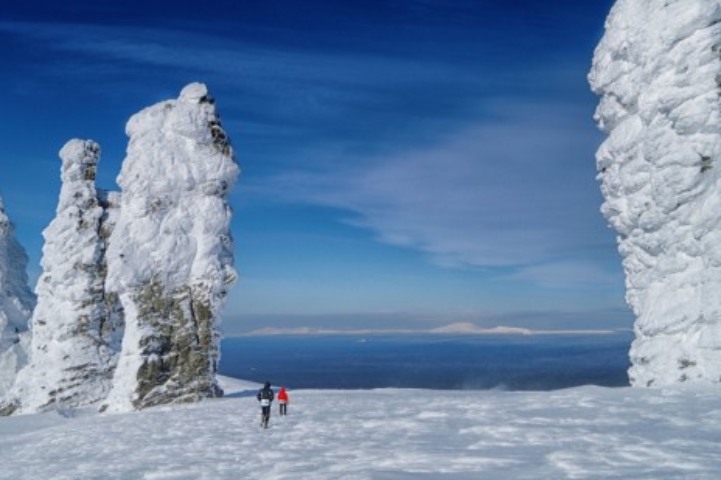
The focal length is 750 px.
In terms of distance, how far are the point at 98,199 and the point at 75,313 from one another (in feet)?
20.2

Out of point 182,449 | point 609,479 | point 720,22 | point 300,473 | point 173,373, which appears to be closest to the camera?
point 609,479

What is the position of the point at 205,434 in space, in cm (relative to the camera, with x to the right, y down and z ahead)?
(-427, 530, 2100)

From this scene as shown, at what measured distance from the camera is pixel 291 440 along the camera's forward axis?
1861 centimetres

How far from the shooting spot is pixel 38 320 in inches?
1481

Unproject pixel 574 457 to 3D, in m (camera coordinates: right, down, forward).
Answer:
(3.69, 3.75, 13.67)

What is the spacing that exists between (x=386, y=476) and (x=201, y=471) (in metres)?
4.52

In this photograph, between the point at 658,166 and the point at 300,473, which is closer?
the point at 300,473

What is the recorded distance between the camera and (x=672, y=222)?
24561 mm

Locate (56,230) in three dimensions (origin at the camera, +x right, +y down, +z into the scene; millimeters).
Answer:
(-15446, -476, 37637)

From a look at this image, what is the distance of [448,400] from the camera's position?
24.0 meters

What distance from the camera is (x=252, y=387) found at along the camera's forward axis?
3929 centimetres

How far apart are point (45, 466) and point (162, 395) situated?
13942 mm

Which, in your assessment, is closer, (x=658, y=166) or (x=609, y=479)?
(x=609, y=479)

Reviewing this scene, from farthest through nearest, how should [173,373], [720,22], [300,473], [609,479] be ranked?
[173,373]
[720,22]
[300,473]
[609,479]

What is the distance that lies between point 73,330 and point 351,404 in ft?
58.1

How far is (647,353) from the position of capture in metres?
25.3

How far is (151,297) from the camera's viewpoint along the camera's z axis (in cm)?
3205

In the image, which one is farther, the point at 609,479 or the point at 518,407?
the point at 518,407

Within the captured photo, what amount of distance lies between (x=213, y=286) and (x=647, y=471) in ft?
75.6

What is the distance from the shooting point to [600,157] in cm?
2662

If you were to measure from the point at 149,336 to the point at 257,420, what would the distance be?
10.0 meters

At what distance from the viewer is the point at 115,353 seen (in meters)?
37.8
